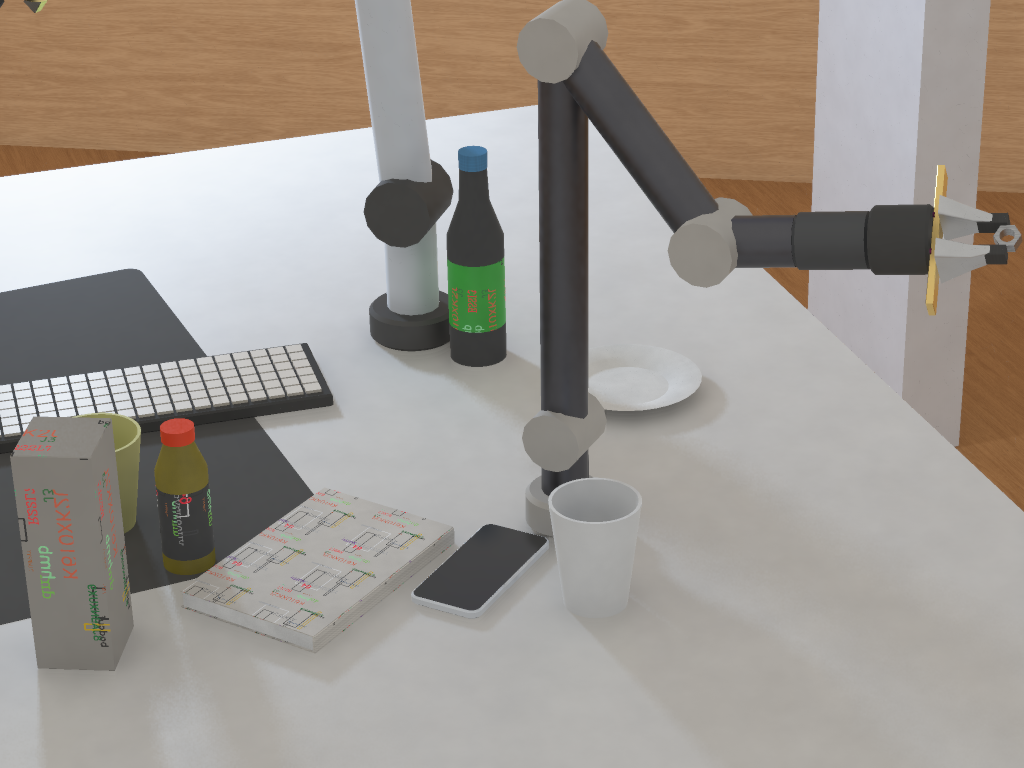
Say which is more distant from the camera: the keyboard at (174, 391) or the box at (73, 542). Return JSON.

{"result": "keyboard"}

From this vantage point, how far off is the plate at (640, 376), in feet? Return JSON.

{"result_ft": 8.1}

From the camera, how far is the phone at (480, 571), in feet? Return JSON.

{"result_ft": 7.0}

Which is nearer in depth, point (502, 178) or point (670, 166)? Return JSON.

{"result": "point (670, 166)"}

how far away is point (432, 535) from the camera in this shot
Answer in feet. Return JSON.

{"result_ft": 7.1}

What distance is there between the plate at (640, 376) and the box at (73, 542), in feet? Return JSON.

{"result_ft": 2.4}

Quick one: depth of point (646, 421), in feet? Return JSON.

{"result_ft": 7.9}

